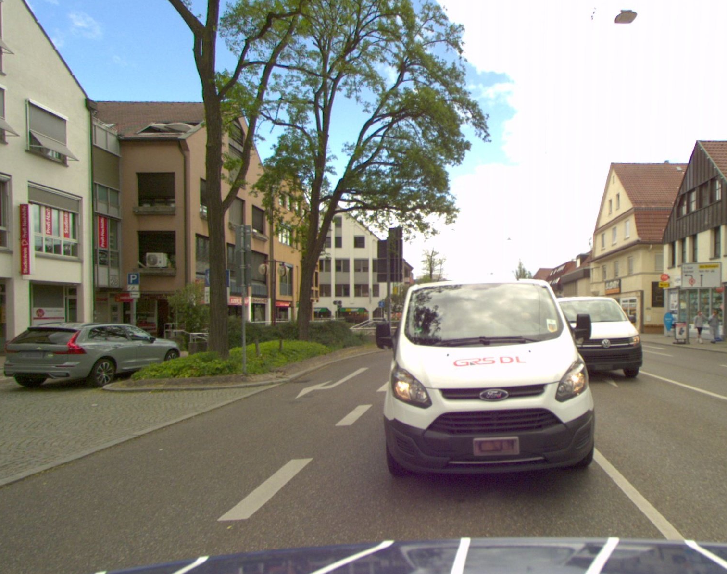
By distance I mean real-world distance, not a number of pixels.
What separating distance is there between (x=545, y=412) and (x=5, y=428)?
943 centimetres

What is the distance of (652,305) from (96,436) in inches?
1340

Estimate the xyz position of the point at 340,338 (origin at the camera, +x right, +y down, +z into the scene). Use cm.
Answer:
(-80, 254, 2189)

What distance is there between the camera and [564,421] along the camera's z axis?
3.11 metres

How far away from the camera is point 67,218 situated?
78.4ft

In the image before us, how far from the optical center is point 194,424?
812 centimetres

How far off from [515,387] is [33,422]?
364 inches

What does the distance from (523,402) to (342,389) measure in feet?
26.8

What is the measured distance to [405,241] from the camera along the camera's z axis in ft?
71.7

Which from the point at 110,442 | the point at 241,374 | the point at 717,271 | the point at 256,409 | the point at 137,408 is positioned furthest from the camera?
the point at 717,271

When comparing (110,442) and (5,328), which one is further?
(5,328)

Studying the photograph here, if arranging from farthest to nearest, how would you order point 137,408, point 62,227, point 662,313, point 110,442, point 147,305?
point 147,305
point 662,313
point 62,227
point 137,408
point 110,442

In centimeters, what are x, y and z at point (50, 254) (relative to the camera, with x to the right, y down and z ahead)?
(-1398, -134, 2489)

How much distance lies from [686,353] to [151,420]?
58.7 feet

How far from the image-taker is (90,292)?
2447 centimetres

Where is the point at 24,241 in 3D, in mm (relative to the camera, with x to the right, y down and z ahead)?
(-12779, -1634, 21301)

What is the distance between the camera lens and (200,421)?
8.30m

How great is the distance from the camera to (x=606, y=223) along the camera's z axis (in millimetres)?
38885

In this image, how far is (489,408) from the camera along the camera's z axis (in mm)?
3228

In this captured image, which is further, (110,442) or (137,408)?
(137,408)

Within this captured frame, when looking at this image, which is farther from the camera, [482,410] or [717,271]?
[717,271]

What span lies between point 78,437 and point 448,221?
14672 mm

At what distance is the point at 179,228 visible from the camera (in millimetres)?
27733
